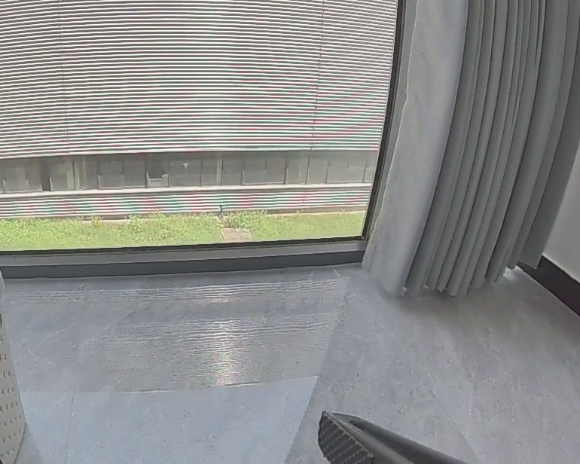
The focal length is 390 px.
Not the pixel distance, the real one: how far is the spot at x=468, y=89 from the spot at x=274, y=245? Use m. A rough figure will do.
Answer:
0.7 m
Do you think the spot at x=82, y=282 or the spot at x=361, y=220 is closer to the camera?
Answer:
the spot at x=82, y=282
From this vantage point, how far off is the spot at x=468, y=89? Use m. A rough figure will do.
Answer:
1.0 m
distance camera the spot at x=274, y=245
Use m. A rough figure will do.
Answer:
1.3 m
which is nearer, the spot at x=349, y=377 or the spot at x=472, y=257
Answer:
the spot at x=349, y=377
